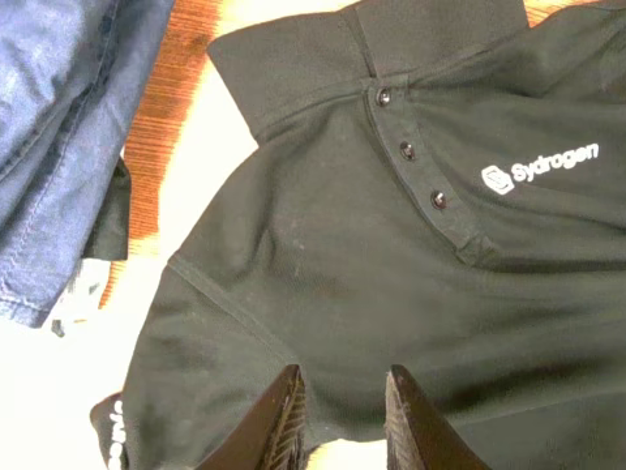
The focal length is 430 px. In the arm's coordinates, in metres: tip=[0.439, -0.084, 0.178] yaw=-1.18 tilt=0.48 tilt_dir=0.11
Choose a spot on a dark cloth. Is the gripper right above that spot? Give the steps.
Dark cloth: pixel (554, 286)
Going straight down, the gripper lands at: (307, 289)
Error right in the image ≈ 0.166 m
Error up in the image ≈ 0.001 m
Image right, in the arm's axes = (cos(yaw), sin(yaw)) = (cos(-1.18), sin(-1.18)) = (0.381, -0.925)
Image up, in the arm's axes = (-sin(yaw), cos(yaw)) = (0.925, 0.381)
Move = error right × image right + error up × image up = 0.166 × (0.381, -0.925) + 0.001 × (0.925, 0.381) = (0.064, -0.153) m
Target = tip + move = (0.439, -0.084) + (0.064, -0.153) = (0.503, -0.237) m
Length of the move = √(0.064² + (-0.153)²) = 0.166 m
Lined up (within 0.02 m)? 0.166 ≥ 0.02, so no
